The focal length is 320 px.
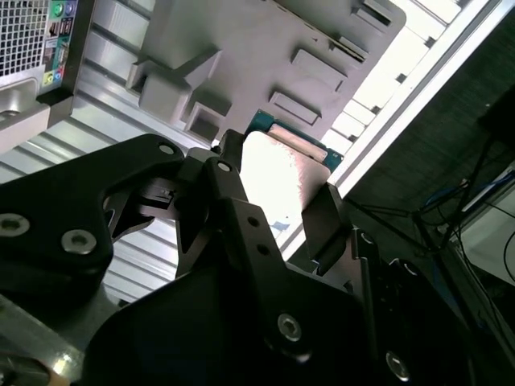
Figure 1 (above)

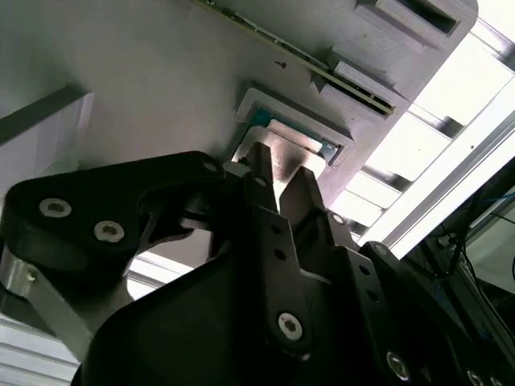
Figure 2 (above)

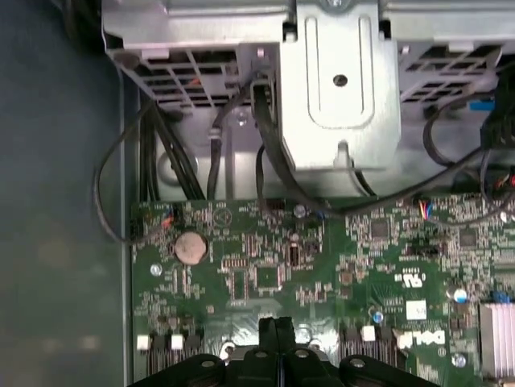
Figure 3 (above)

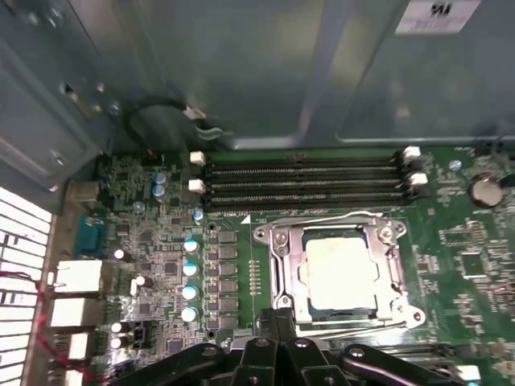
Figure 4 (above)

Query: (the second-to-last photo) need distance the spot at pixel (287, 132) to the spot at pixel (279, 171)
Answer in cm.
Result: 2.0 cm.
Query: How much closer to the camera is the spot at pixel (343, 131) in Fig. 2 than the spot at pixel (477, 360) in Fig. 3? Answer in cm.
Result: 4.9 cm.
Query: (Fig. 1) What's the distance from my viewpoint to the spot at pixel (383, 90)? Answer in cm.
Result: 33.6 cm.
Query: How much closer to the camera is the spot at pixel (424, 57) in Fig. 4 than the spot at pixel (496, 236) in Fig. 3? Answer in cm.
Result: 4.8 cm.
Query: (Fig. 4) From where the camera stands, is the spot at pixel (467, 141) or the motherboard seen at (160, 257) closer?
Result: The motherboard seen at (160, 257).
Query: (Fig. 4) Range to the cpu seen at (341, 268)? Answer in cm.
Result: 19.9 cm.
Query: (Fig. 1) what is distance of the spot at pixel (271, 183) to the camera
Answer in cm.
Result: 14.9 cm.
